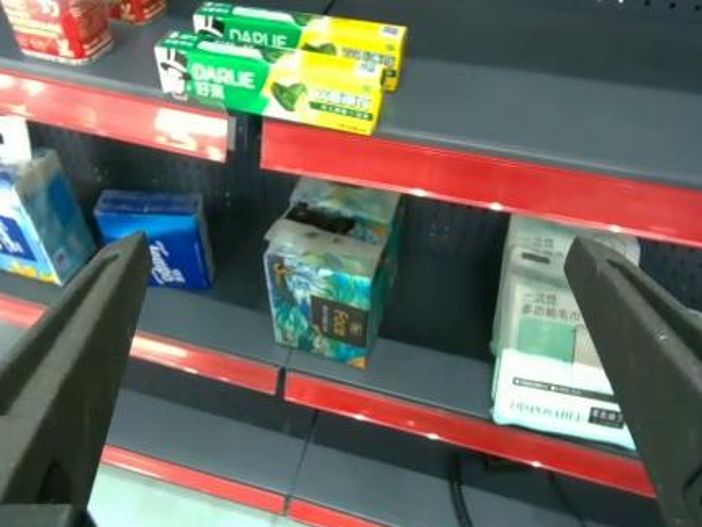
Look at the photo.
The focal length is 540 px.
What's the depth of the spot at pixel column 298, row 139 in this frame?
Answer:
~43.2 centimetres
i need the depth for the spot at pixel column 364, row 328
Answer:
~64.7 centimetres
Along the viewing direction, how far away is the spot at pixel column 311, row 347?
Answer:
~71.2 centimetres
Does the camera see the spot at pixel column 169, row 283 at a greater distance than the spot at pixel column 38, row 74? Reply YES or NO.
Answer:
YES
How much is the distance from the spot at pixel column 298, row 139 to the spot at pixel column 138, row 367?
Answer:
~79.4 centimetres
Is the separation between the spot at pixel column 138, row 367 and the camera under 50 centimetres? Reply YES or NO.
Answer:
NO
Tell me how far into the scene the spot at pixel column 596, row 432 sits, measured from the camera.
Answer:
~65.6 centimetres
